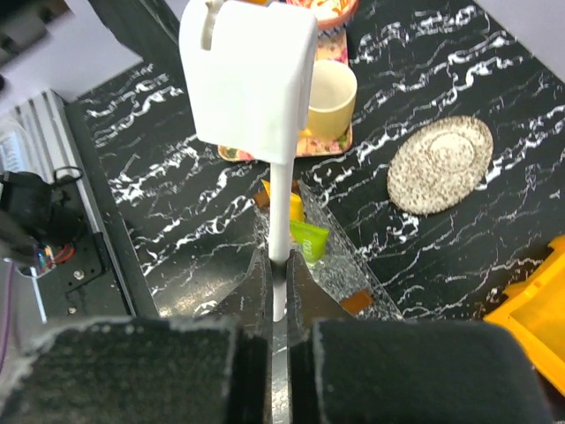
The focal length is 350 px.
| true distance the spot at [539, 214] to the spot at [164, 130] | 59.5 centimetres |
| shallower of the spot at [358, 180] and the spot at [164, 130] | the spot at [358, 180] |
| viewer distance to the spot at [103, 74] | 68.2 centimetres |
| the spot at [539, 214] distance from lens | 46.6 centimetres |
